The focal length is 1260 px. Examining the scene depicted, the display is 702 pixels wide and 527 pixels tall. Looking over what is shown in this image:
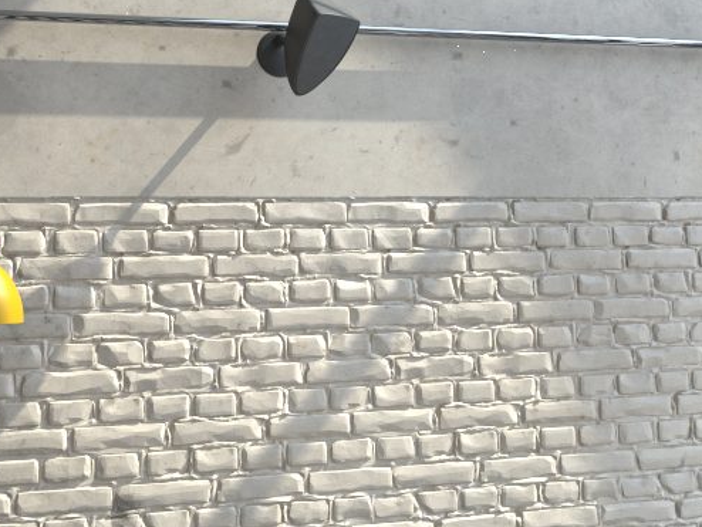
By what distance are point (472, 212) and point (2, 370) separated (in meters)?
1.47

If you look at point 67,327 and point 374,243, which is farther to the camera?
point 374,243

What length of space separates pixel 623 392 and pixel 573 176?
692mm

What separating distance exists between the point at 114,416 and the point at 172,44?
3.49 ft

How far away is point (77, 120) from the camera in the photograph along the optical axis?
353cm

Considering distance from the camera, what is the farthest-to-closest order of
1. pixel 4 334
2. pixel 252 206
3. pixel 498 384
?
pixel 498 384, pixel 252 206, pixel 4 334

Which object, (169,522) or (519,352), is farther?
(519,352)

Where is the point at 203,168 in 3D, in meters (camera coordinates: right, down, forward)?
(-0.43, -0.28, 3.64)

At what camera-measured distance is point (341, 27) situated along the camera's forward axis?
11.4 ft

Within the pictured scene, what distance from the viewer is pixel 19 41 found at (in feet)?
11.4

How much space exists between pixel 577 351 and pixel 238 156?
1239mm

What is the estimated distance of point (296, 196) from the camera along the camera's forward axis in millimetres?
3733

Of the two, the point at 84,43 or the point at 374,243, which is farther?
the point at 374,243

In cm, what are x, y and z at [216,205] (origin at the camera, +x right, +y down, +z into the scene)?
(-39, -17, 366)

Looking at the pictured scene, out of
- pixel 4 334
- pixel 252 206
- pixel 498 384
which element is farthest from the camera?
pixel 498 384

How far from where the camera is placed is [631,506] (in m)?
4.07

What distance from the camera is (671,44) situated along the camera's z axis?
162 inches

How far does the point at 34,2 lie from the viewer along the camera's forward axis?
349 centimetres

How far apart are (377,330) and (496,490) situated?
61 cm

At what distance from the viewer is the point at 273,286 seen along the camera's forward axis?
12.2ft

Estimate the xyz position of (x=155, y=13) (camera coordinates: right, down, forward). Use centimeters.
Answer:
(-57, -73, 360)

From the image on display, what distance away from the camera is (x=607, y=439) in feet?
13.3

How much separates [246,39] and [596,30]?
1182mm
